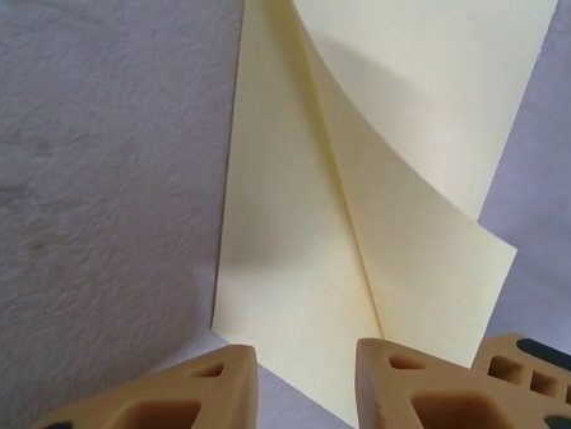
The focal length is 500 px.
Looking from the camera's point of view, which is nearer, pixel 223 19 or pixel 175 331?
pixel 223 19

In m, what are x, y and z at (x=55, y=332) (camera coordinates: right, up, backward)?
(-0.036, -0.018, -0.079)

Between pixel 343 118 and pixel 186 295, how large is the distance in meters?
0.05

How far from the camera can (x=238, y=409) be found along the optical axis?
0.251 feet

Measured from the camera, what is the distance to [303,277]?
11.4 centimetres

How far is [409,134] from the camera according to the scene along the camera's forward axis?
0.395 ft

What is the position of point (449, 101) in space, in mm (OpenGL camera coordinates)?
(43, 29, -126)

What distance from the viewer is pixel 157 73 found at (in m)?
0.07

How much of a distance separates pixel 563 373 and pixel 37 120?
16.7 centimetres

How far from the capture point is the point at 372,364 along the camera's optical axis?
8.1cm

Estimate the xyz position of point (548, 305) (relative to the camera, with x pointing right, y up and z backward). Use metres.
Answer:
(0.150, -0.052, -0.280)

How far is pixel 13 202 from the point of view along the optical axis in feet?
0.22

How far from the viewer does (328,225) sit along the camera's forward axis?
0.368 feet

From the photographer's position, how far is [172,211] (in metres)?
0.08

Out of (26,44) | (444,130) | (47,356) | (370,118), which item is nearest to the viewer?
(26,44)

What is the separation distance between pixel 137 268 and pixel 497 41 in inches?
4.36

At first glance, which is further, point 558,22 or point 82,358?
point 558,22

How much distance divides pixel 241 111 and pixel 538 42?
4.41 inches

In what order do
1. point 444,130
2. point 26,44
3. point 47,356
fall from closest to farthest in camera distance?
point 26,44 → point 47,356 → point 444,130

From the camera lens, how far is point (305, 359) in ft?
0.42

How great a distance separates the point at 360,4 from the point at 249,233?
4.9cm

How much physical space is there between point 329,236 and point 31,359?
6.3 centimetres

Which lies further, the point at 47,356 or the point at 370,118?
the point at 370,118
